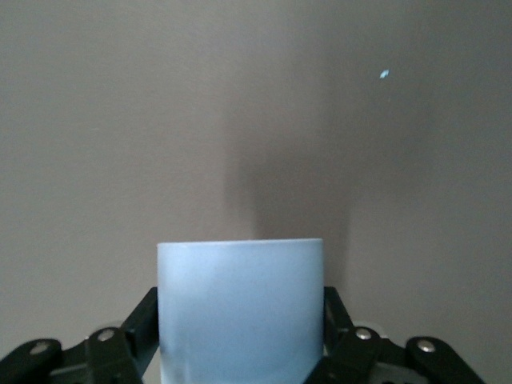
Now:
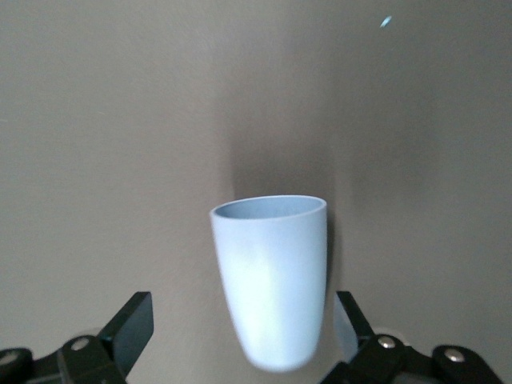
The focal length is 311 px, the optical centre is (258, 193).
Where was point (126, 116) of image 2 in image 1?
[120, 135]
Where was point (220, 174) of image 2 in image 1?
[210, 203]
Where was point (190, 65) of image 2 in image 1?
[191, 90]
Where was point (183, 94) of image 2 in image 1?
[181, 119]
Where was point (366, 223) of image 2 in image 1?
[352, 268]
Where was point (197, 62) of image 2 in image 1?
[198, 88]
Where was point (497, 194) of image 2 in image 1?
[480, 251]
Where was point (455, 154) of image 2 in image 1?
[444, 208]
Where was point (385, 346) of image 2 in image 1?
on the gripper
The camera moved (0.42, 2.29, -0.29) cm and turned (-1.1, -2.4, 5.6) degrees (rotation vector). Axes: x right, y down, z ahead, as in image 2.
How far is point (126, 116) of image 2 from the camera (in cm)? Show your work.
Same point in image 1: (120, 135)
Lens distortion: small
Corrected for the turn = (120, 135) rotated by (1.1, 2.4, -5.6) degrees = (130, 143)
Disparity in y = 143 - 116 = 27 px
Pixels from centre = 143 - 193 = -50 px
Depth = (focal length * move down - pixels from centre * move ahead) / disparity = (311 * 2.29 - (-50) * (-0.29)) / 27 = (712.19 - 14.5) / 27 = 697.69 / 27 = 25.8 cm
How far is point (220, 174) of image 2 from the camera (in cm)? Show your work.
Same point in image 1: (210, 203)
Lens distortion: small
Corrected for the turn = (210, 203) rotated by (1.1, 2.4, -5.6) degrees = (224, 201)
Disparity in y = 201 - 174 = 27 px
Pixels from centre = 201 - 193 = 8 px
Depth = (focal length * move down - pixels from centre * move ahead) / disparity = (311 * 2.29 - 8 * (-0.29)) / 27 = (712.19 - (-2.32)) / 27 = 714.51 / 27 = 26.5 cm
